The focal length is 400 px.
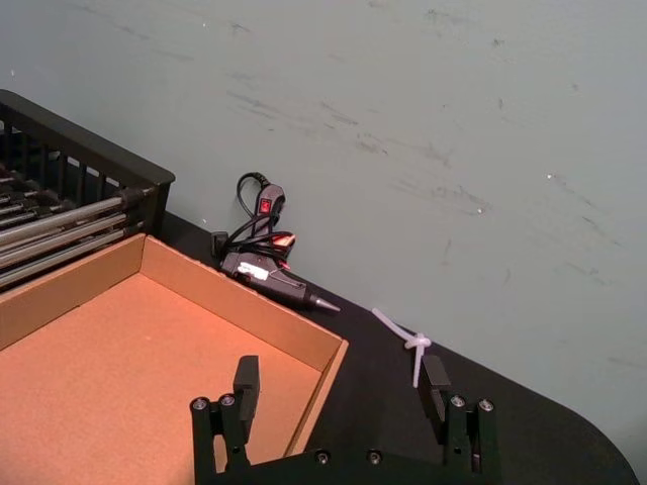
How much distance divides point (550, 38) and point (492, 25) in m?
0.044

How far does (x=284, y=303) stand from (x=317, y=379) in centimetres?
9.4

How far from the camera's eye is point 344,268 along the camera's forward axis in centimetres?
42.9

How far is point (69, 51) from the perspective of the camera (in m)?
0.448

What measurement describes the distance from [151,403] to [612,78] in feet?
1.327

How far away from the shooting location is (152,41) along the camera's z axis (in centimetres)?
41.1

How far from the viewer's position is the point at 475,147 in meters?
0.345

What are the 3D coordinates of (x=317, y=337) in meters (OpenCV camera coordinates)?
(-0.007, 0.073, 0.325)

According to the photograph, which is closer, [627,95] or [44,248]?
[44,248]

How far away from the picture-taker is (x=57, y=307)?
0.281 meters

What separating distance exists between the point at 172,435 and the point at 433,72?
337 mm

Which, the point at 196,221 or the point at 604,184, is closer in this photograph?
the point at 604,184

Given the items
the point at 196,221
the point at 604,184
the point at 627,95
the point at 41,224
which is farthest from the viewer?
the point at 196,221

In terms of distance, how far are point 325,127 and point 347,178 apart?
5.3cm

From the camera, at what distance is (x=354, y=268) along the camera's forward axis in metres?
0.426

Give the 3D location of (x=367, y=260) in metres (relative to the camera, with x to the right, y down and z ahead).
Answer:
(0.043, 0.012, 0.417)

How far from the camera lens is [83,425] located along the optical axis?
230mm

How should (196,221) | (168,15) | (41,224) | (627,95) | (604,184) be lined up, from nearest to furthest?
(41,224), (627,95), (604,184), (168,15), (196,221)

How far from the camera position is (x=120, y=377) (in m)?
0.265

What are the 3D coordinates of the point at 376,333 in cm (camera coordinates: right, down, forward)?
(5.2, 8.8, 40.9)

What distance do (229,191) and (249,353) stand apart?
0.638 ft

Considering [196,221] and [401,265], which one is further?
[196,221]

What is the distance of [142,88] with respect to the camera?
43.3 cm
